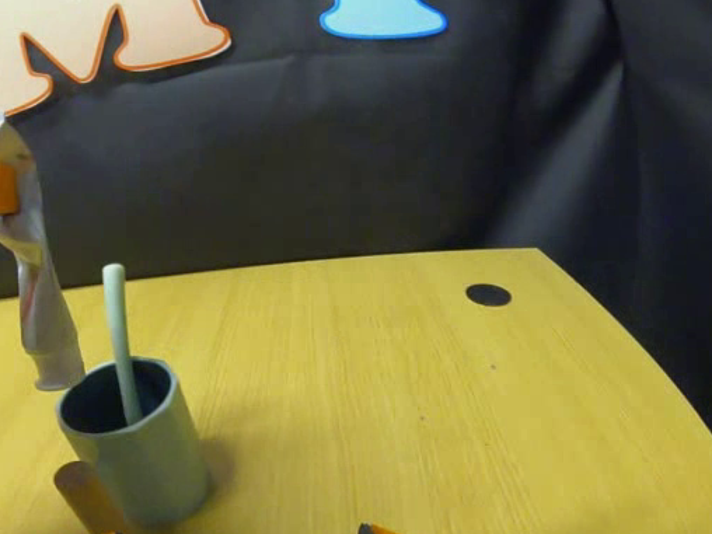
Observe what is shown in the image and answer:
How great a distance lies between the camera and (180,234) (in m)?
0.59

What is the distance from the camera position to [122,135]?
51.9 centimetres

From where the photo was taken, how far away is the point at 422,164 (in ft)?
1.98

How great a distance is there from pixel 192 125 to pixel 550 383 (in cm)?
51.9

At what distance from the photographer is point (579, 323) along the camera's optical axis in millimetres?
441

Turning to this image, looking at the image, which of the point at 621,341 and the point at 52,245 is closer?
the point at 621,341

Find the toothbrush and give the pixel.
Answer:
[118,331]

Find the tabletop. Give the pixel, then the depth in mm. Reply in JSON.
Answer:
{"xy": [463, 436], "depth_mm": 292}

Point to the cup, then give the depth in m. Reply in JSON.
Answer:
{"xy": [143, 453], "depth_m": 0.190}

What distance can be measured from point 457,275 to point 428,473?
33.9cm

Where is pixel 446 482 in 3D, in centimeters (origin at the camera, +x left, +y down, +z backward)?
(-6.5, 14.8, -25.1)

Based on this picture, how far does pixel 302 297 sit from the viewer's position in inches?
20.11

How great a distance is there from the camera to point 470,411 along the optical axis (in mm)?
318

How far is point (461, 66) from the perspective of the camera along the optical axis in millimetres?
554

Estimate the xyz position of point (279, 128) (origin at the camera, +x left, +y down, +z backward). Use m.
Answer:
(0.087, -0.206, -0.554)

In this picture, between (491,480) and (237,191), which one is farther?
(237,191)

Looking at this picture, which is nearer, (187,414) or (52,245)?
(187,414)

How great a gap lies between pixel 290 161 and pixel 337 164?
0.06 meters

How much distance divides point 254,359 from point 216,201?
290 mm

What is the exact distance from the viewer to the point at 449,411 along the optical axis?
318 millimetres
